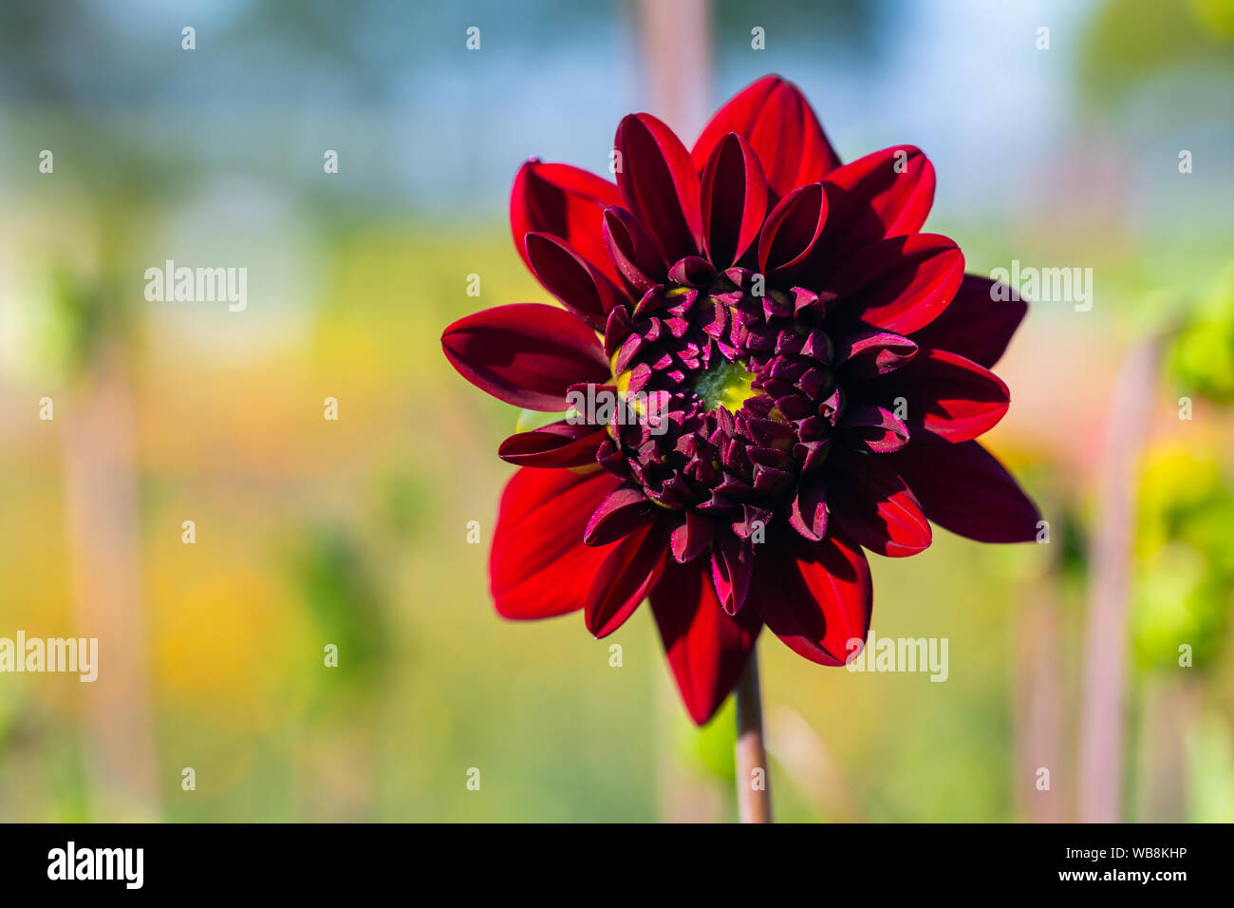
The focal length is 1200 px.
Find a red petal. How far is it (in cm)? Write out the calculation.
Position in the image: (526, 353)
Endpoints: (442, 342), (608, 366)
Apparent size = √((608 − 442)² + (366 − 342)²) = 168 px
Physical size ≈ 3.0 cm
Distance = focal length × physical size / apparent size = 1200 × 3.0 / 168 = 21.4 cm
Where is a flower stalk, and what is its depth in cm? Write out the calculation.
Position in the image: (752, 748)
Endpoints: (751, 652), (754, 822)
Apparent size = √((754 − 751)² + (822 − 652)²) = 170 px
Physical size ≈ 2.8 cm
Distance = focal length × physical size / apparent size = 1200 × 2.8 / 170 = 19.8 cm
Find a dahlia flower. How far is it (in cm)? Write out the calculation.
Position in the image: (738, 387)
Endpoints: (694, 718), (802, 95)
Apparent size = √((802 − 694)² + (718 − 95)²) = 632 px
Physical size ≈ 10.9 cm
Distance = focal length × physical size / apparent size = 1200 × 10.9 / 632 = 20.7 cm
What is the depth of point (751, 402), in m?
0.205
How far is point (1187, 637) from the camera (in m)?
0.319
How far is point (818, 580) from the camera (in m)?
0.208
